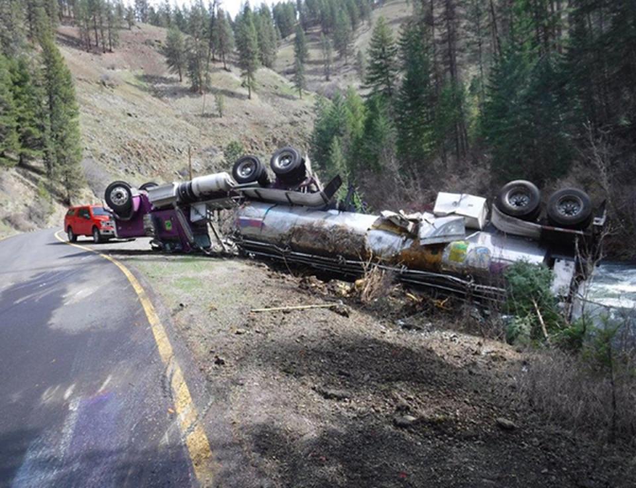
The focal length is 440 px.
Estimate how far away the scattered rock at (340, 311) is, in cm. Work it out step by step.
Edges: (328, 307), (349, 315)
True span ≈ 35.4 cm
Span in the image = √((349 − 328)² + (315 − 307)²) = 22 px
Distance from the camera = focal length × true span / span in the image = 440 × 35.4 / 22 = 708.0 cm
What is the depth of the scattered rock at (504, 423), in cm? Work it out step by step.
Edges: (495, 420), (516, 428)
True span ≈ 17.6 cm
Span in the image = √((516 − 495)² + (428 − 420)²) = 22 px
Distance from the camera = focal length × true span / span in the image = 440 × 17.6 / 22 = 352.0 cm
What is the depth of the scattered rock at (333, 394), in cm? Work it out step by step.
Edges: (313, 389), (349, 395)
True span ≈ 31.6 cm
Span in the image = √((349 − 313)² + (395 − 389)²) = 36 px
Distance from the camera = focal length × true span / span in the image = 440 × 31.6 / 36 = 386.2 cm
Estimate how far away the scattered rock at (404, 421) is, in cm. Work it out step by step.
Edges: (393, 424), (417, 419)
True span ≈ 18.4 cm
Span in the image = √((417 − 393)² + (424 − 419)²) = 25 px
Distance from the camera = focal length × true span / span in the image = 440 × 18.4 / 25 = 323.8 cm
